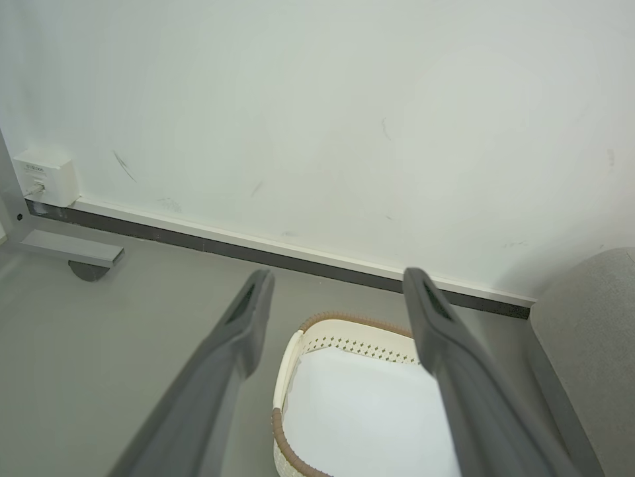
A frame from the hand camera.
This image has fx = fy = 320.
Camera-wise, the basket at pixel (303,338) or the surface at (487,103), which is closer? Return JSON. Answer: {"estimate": "basket at pixel (303,338)"}
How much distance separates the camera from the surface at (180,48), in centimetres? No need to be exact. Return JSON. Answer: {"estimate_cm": 53}
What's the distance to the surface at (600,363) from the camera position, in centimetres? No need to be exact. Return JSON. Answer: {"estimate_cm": 48}
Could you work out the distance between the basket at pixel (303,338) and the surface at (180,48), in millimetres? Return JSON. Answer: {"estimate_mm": 500}
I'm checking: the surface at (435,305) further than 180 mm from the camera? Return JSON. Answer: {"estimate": false}
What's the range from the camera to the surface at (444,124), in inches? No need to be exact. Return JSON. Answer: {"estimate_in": 23}
